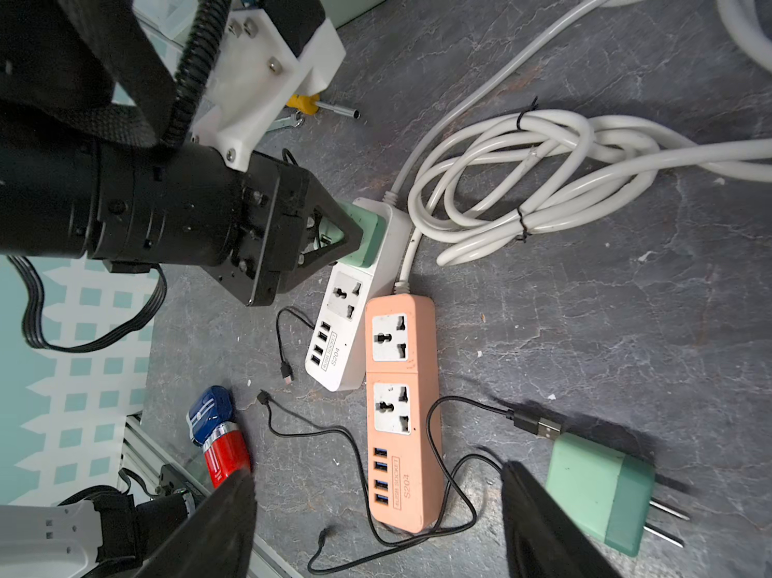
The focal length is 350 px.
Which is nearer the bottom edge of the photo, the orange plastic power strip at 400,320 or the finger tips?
The finger tips.
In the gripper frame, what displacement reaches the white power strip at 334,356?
3.6 centimeters to the left, 9.0 centimeters down, 19.1 centimeters forward.
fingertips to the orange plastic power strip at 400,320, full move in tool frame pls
1.9 centimeters to the right, 4.4 centimeters down, 17.2 centimeters forward.
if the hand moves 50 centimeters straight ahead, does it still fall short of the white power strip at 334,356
No.
